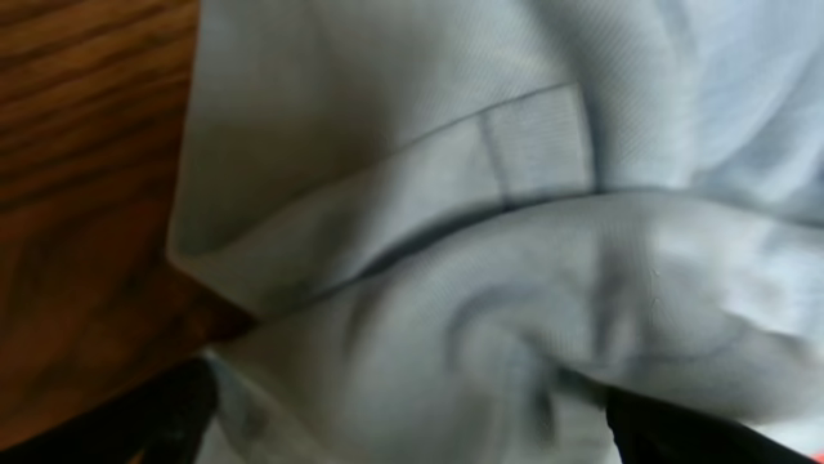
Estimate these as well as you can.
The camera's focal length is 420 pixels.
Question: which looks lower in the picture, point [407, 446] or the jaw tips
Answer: point [407, 446]

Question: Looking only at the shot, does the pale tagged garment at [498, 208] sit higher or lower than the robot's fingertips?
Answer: higher

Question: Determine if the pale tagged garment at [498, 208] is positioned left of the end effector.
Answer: nope

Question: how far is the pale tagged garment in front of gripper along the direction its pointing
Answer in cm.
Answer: 1.7

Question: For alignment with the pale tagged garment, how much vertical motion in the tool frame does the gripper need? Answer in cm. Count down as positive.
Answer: -3.6

